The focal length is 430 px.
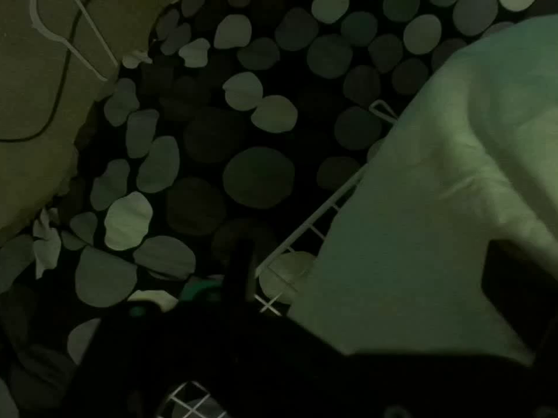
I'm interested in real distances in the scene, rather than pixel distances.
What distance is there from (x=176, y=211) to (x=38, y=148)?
3.025ft

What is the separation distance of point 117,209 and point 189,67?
21.2 cm

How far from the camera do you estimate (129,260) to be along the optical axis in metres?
0.561

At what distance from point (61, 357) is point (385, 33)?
58.6 cm

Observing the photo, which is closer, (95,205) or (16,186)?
(95,205)

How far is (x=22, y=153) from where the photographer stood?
4.113 ft

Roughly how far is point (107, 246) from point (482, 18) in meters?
0.526

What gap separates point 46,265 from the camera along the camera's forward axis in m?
0.637

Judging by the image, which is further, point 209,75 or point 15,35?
point 15,35

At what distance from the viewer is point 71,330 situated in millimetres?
581

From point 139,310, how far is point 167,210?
451 millimetres

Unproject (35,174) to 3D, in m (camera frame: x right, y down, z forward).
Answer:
(-0.719, -0.102, 1.276)

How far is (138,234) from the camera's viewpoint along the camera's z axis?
0.557m

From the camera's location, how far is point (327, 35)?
1.593 feet

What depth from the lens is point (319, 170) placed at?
0.504 metres

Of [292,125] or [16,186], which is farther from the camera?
[16,186]

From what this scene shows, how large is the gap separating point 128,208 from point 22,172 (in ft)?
2.954

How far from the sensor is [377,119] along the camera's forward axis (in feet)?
1.610

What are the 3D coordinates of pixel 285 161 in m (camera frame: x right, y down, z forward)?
(0.008, -0.056, 0.507)

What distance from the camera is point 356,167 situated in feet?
1.647

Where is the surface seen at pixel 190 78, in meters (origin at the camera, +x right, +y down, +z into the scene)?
(-0.115, -0.170, 0.556)
